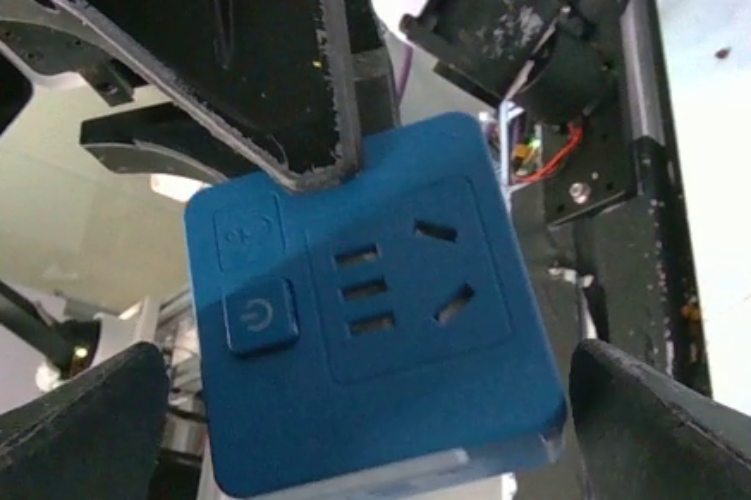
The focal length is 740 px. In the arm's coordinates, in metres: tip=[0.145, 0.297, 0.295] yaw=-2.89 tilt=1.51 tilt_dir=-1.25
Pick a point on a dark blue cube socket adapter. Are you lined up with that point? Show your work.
Dark blue cube socket adapter: at (385, 396)
Going straight down, the gripper lands at: (365, 352)
Offset right in the image ~ 0.020 m
Offset up in the image ~ -0.019 m
Image right, in the arm's axes = (cos(yaw), sin(yaw)) = (cos(-2.89), sin(-2.89)) = (-0.969, -0.249)
Image up, in the arm's axes = (-sin(yaw), cos(yaw)) = (0.249, -0.969)
Move = offset right * image right + offset up * image up = 0.020 * (-0.969, -0.249) + (-0.019) * (0.249, -0.969) = (-0.024, 0.013) m
Goal = tip + move = (0.145, 0.297) + (-0.024, 0.013) = (0.121, 0.310) m
Distance to move = sqrt((-0.024)**2 + 0.013**2) = 0.027 m
Lined up (within 0.02 m)? 0.027 >= 0.02, so no
